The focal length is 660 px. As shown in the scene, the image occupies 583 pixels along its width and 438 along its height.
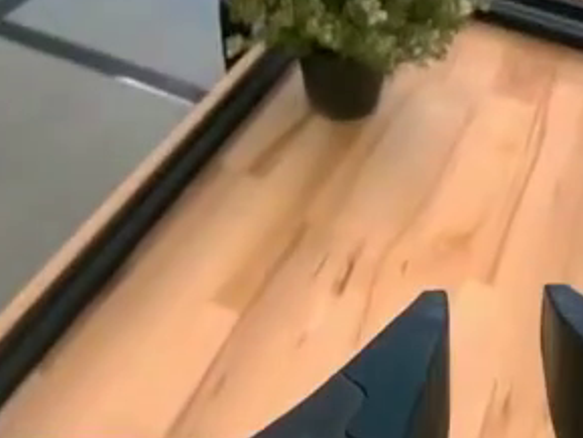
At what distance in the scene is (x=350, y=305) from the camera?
1.523 ft

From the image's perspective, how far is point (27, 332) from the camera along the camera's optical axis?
1.495ft

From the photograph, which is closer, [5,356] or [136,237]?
[5,356]

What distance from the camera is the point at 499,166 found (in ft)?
1.78

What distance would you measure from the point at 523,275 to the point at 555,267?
2.8cm

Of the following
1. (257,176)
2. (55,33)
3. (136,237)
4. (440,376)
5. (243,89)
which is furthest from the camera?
(55,33)

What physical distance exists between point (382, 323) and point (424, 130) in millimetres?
202

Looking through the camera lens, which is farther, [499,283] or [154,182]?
[154,182]

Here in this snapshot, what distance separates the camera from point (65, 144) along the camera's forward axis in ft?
6.26

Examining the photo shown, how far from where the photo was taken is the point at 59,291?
1.552 feet

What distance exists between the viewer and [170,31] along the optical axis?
2249 millimetres

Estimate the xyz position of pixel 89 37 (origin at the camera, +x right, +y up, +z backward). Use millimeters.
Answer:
(-620, 576, -2229)

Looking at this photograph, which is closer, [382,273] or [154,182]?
[382,273]

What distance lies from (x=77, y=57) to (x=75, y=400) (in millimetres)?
1900

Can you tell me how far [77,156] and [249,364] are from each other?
1.55 metres

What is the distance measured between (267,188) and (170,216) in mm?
76

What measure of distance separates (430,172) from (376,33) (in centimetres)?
14.0

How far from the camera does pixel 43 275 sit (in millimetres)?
483

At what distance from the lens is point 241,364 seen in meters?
0.44

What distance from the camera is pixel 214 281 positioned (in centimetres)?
48.4

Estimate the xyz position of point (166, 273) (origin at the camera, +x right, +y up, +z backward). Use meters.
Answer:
(-0.084, -0.038, -0.490)

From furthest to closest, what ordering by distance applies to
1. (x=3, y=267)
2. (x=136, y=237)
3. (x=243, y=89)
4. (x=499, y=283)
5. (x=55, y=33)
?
(x=55, y=33) > (x=3, y=267) > (x=243, y=89) > (x=136, y=237) > (x=499, y=283)

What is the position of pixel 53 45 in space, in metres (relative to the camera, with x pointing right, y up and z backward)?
(-0.716, 0.539, -2.202)
